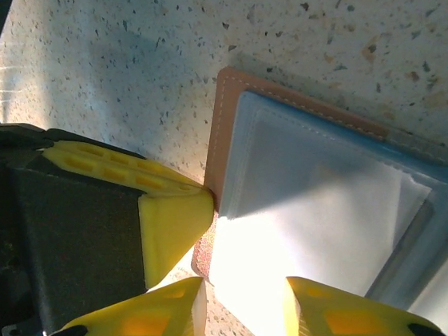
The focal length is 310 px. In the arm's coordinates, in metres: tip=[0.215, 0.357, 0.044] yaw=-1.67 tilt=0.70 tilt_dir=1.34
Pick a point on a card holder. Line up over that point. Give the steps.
Card holder: at (319, 165)
Where the gripper would land: (282, 260)
Gap right in the picture ~ 0.011 m
Gap up in the picture ~ 0.037 m
Picture right, in the arm's axes = (cos(yaw), sin(yaw)) = (cos(-1.67), sin(-1.67)) = (-0.099, -0.995)
Picture up, in the arm's axes = (-sin(yaw), cos(yaw)) = (0.995, -0.099)
Move = gap right * picture right + gap up * picture up = 0.011 * (-0.099, -0.995) + 0.037 * (0.995, -0.099) = (0.036, -0.015) m
Goal = tip + move = (0.215, 0.357) + (0.036, -0.015) = (0.251, 0.342) m
Distance to move = sqrt(0.036**2 + (-0.015)**2) = 0.039 m
Lined up already (within 0.02 m)? 0.039 >= 0.02, so no
